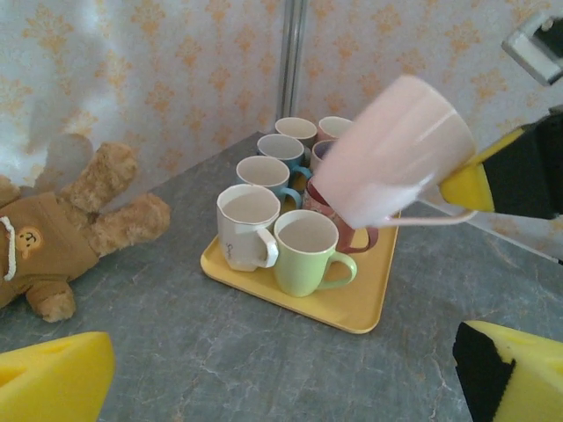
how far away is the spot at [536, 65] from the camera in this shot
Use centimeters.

Estimated at 21.3 centimeters.

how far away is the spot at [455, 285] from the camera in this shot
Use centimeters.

Estimated at 53.3 centimeters.

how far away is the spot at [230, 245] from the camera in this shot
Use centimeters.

Estimated at 47.0 centimeters.

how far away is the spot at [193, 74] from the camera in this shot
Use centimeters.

Estimated at 62.6 centimeters.

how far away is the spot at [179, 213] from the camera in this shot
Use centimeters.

Estimated at 60.8 centimeters.

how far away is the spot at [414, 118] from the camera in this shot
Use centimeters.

Estimated at 23.0 centimeters.

